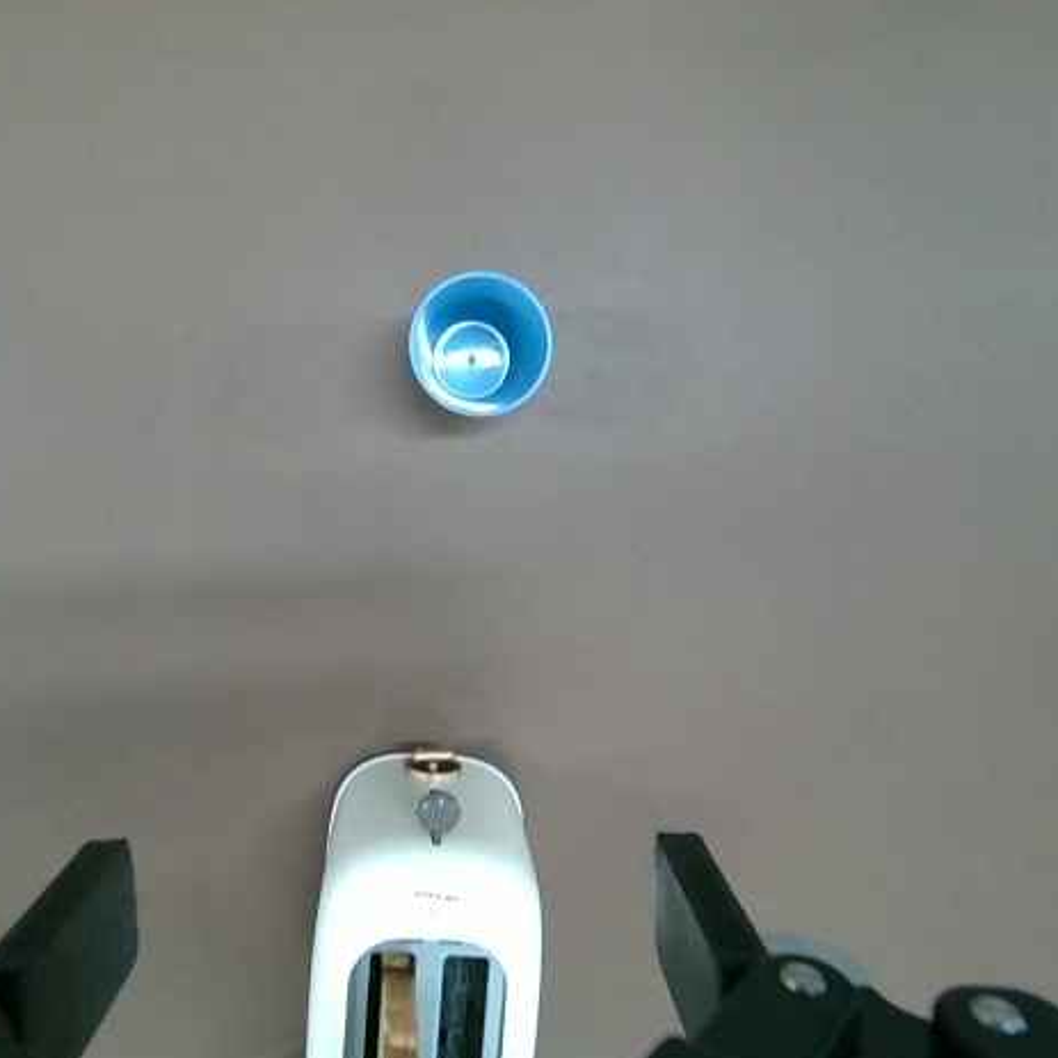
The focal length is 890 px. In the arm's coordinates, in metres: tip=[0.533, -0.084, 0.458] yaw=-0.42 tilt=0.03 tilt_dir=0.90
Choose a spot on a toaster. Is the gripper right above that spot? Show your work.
Toaster: pixel (423, 912)
Where the gripper would land: (427, 558)
Gap right in the image ≈ -0.003 m
Gap up in the image ≈ -0.194 m
Image right, in the arm's axes = (cos(yaw), sin(yaw)) = (cos(-0.42), sin(-0.42)) = (0.913, -0.408)
Image up, in the arm's axes = (-sin(yaw), cos(yaw)) = (0.408, 0.913)
Move = gap right × image right + gap up × image up = -0.003 × (0.913, -0.408) + (-0.194) × (0.408, 0.913) = (-0.082, -0.176) m
Goal = tip + move = (0.533, -0.084) + (-0.082, -0.176) = (0.451, -0.260) m
Length of the move = √((-0.082)² + (-0.176)²) = 0.194 m
Lined up (within 0.02 m)? 0.194 ≥ 0.02, so no
